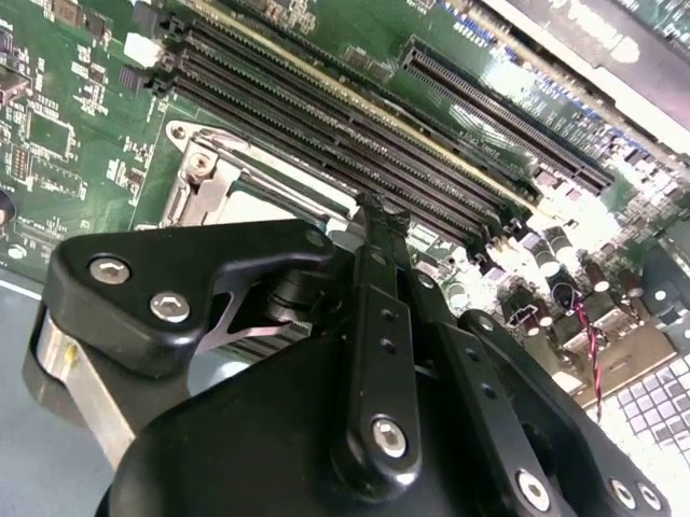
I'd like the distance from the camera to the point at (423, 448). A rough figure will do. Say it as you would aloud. seven centimetres
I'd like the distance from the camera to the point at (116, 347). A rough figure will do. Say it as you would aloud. seven centimetres
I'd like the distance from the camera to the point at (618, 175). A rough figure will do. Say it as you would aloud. sixteen centimetres
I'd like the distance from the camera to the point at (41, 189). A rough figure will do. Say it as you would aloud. eighteen centimetres
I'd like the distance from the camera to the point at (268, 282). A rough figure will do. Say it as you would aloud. eleven centimetres
